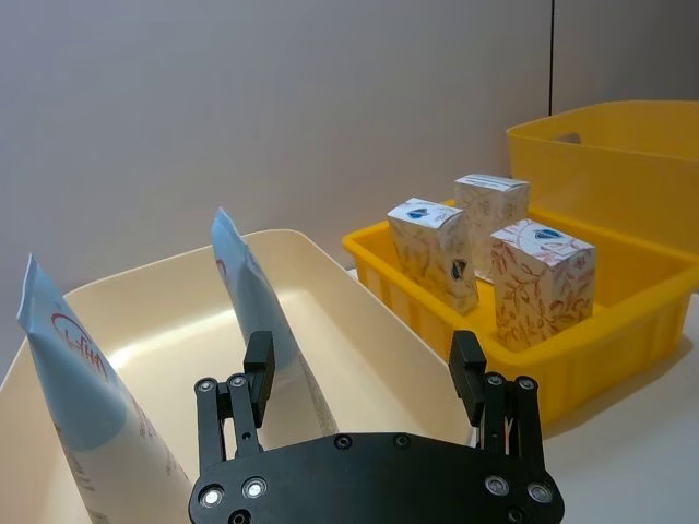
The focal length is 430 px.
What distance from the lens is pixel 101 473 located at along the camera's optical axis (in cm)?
17.7

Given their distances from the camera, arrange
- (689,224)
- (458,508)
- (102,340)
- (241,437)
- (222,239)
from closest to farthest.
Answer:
(458,508), (241,437), (222,239), (689,224), (102,340)

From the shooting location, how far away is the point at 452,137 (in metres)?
0.52

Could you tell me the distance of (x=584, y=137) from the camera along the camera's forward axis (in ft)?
1.90

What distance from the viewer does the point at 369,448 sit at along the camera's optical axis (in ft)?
0.41

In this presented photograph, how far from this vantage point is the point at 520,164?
20.06 inches

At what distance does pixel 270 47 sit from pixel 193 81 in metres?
0.08

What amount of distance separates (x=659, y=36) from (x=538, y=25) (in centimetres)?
22.4

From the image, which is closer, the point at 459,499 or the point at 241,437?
the point at 459,499

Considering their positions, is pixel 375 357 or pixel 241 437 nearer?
pixel 241 437

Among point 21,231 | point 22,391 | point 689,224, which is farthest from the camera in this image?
point 21,231

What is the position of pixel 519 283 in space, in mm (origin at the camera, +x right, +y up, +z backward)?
(117, -13, -293)

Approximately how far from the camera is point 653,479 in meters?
0.23

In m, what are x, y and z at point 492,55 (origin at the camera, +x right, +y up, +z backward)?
(0.169, 0.247, -0.503)

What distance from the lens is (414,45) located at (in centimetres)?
46.0

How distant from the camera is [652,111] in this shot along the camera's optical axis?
0.54m

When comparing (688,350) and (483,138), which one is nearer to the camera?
(688,350)

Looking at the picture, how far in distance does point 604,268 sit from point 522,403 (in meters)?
0.26

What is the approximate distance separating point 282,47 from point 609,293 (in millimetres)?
368

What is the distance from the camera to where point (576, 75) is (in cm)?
56.5

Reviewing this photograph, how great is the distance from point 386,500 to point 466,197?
350 millimetres

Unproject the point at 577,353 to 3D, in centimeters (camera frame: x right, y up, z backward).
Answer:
(12.8, -5.0, -23.9)

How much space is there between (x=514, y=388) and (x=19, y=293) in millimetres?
437
